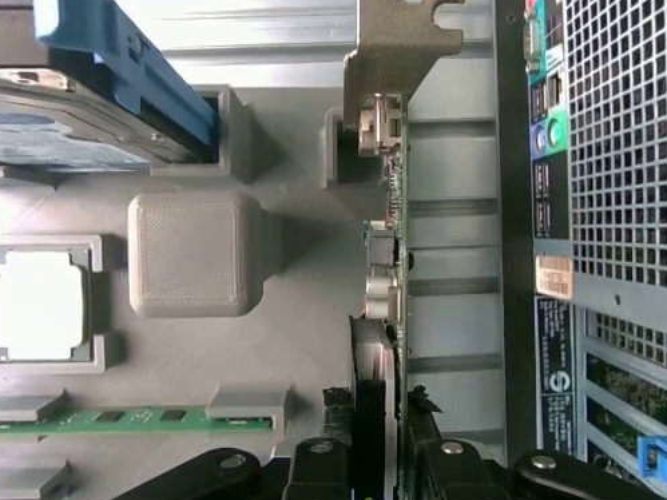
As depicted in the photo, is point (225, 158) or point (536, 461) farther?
point (225, 158)

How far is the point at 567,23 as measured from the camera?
8.04 inches

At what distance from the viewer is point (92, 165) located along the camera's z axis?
22.8 cm

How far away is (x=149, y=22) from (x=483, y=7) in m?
0.169

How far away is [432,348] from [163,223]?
0.182 m

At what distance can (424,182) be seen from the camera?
266 millimetres

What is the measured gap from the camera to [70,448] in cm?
26.5

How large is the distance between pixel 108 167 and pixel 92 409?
0.386 feet

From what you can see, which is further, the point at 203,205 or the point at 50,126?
the point at 50,126

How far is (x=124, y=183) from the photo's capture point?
259 millimetres

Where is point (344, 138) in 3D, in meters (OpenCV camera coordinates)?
(0.005, -0.049, 0.229)

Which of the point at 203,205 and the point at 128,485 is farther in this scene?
the point at 128,485

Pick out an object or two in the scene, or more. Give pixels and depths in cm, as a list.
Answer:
- grey tray (286, 320): 26.4 cm
- gpu (378, 254): 14.9 cm
- memory stick (112, 420): 24.5 cm
- computer case (648, 120): 15.7 cm
- hard drive (34, 135): 16.6 cm

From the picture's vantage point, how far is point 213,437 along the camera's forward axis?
26.1cm

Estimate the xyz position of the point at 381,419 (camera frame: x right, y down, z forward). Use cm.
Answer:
(1.2, 4.3, 13.2)

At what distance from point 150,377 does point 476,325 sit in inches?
6.54

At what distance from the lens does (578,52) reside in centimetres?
19.8

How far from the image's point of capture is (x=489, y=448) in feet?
0.879
